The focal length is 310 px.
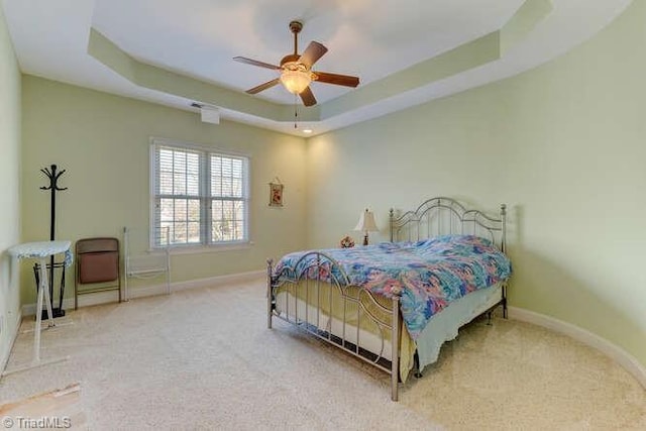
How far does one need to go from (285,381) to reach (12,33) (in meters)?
3.62

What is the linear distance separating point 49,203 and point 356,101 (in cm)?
401

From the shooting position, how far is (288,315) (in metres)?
3.05

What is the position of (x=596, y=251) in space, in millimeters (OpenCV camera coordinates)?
(2403, 320, 2760)

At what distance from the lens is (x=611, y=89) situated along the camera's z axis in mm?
2580

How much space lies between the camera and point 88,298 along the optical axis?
152 inches

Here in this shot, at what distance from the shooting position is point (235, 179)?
5.23 metres

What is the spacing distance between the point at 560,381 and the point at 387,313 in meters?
1.35

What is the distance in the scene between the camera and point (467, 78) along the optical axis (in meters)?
3.50

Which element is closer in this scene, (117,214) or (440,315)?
(440,315)

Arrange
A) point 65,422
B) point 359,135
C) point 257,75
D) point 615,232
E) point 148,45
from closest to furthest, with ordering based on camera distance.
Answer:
1. point 65,422
2. point 615,232
3. point 148,45
4. point 257,75
5. point 359,135

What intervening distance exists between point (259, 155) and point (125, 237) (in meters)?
2.40

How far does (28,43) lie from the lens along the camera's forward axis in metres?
2.83

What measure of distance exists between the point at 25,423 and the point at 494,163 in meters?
4.44

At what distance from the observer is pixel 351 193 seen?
5.29 meters

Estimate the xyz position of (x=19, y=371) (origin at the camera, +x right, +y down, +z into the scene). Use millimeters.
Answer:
(-2223, 1147, 2299)

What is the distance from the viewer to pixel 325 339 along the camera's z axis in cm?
263

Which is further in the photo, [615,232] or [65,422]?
[615,232]

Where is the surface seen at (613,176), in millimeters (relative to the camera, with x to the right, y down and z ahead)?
(2388, -324, 2580)

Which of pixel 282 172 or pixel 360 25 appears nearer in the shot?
pixel 360 25

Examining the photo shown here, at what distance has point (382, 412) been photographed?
1.88 metres

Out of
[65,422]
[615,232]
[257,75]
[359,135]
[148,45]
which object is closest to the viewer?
[65,422]

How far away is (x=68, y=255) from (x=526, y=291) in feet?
14.9
